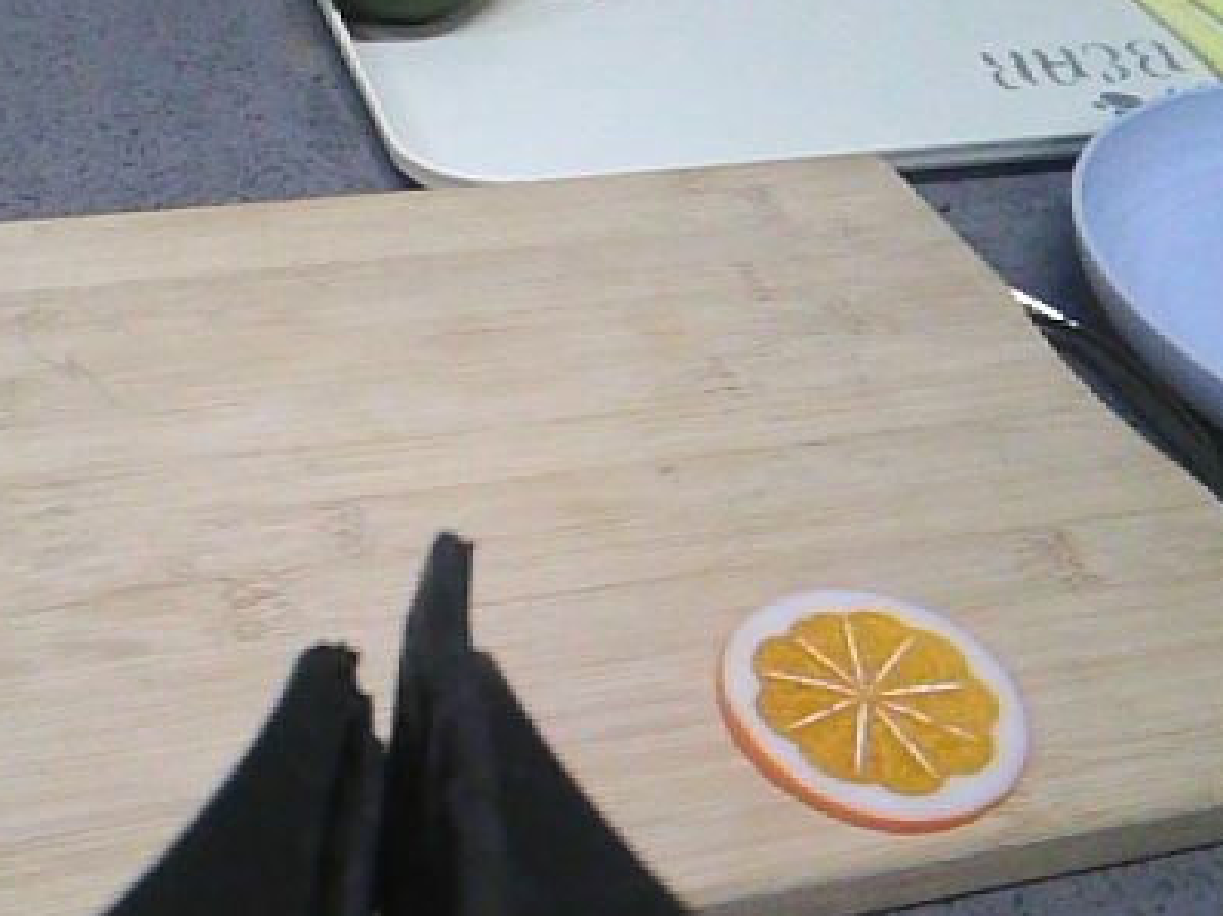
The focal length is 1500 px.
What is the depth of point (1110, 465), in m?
0.36
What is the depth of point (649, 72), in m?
0.54
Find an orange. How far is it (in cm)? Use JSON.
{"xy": [861, 699], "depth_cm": 29.3}
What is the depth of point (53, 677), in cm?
29.0
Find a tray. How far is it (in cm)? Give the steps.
Pixel: (855, 4)
Edges: (334, 30), (1129, 2)
Size in pixels = √((1129 − 334)² + (30 − 2)²) = 795 px
Actual size ≈ 32.2 cm
Depth = focal length × actual size / size in pixels = 1500 × 32.2 / 795 = 60.8 cm
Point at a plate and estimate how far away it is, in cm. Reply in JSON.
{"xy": [1196, 198], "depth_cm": 47.7}
